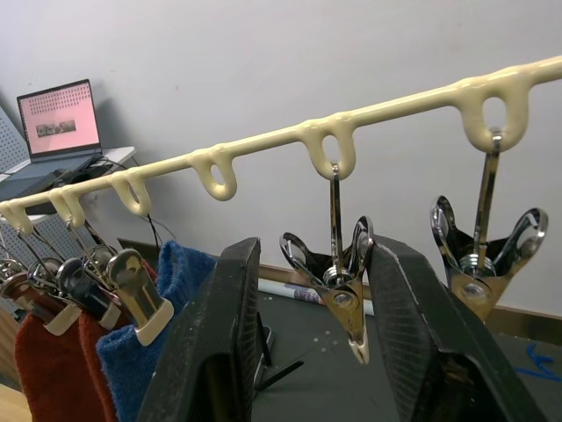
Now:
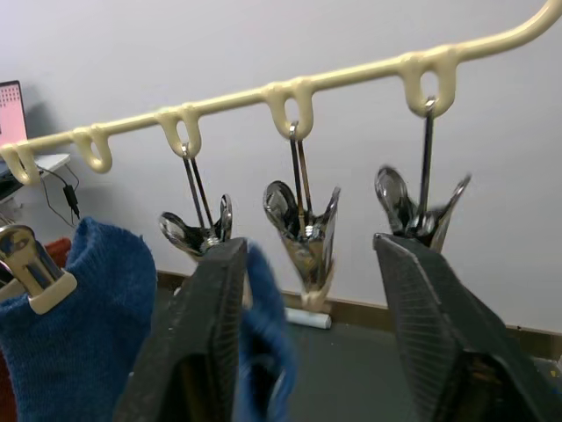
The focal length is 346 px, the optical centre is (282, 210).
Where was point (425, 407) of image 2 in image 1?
on the gripper
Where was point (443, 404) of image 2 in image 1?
on the gripper
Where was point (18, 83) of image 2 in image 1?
[88, 81]
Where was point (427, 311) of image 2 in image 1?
on the gripper
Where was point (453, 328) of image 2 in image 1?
on the gripper
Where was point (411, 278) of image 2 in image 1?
on the gripper
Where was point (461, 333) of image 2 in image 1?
on the gripper
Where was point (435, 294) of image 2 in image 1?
on the gripper
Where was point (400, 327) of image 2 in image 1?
on the gripper
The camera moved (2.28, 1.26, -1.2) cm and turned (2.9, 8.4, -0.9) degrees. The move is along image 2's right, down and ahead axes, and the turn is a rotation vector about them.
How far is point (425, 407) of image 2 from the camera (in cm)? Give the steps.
Match in image 1: it moves with the camera, so can't triangulate
Estimated depth ≈ 7.1 cm
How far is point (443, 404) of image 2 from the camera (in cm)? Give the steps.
Match in image 1: it moves with the camera, so can't triangulate
Estimated depth ≈ 6.5 cm
